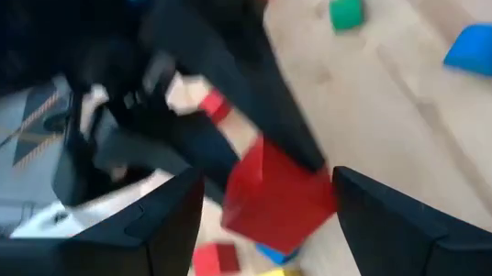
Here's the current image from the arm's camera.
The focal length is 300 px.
- Would the cube go between two walls 78 mm apart? Yes or no?
- yes
